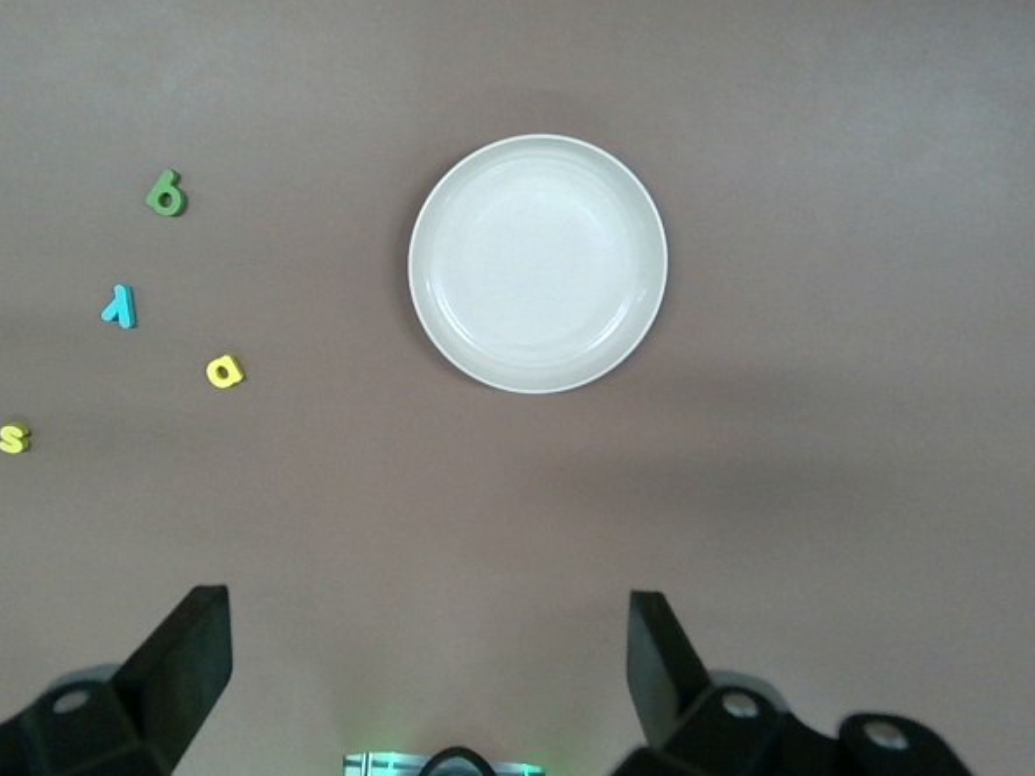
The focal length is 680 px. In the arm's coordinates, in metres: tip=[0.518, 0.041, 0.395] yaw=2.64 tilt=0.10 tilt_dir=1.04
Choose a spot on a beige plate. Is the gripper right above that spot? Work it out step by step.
Beige plate: at (537, 264)
Spot straight below the gripper: (462, 329)
Error right in the image ~ 0.060 m
Error up in the image ~ 0.050 m
Image right, in the arm's axes = (cos(yaw), sin(yaw)) = (cos(2.64), sin(2.64)) = (-0.877, 0.481)
Image up, in the arm's axes = (-sin(yaw), cos(yaw)) = (-0.481, -0.877)
Move = error right * image right + error up * image up = 0.060 * (-0.877, 0.481) + 0.050 * (-0.481, -0.877) = (-0.077, -0.015) m
Target = tip + move = (0.518, 0.041) + (-0.077, -0.015) = (0.441, 0.026) m
Distance to move = sqrt((-0.077)**2 + (-0.015)**2) = 0.078 m
Lined up (within 0.02 m)? 0.078 >= 0.02, so no
